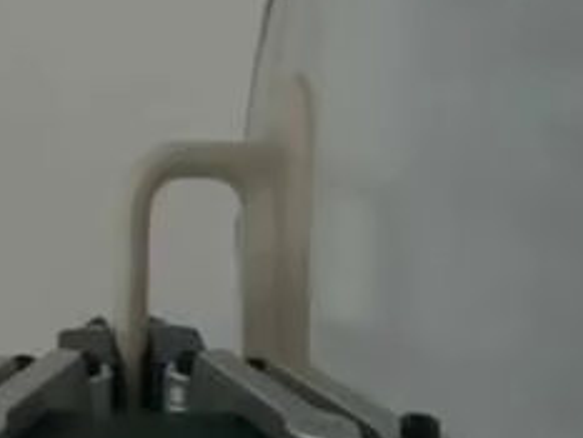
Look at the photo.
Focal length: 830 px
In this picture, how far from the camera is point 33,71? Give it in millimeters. 507 mm
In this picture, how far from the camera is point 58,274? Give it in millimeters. 529 mm
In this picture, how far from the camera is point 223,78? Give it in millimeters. 533 mm
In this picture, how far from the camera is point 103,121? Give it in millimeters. 521 mm
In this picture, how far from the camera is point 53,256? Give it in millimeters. 527 mm
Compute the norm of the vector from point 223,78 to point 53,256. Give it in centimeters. 16.1 cm
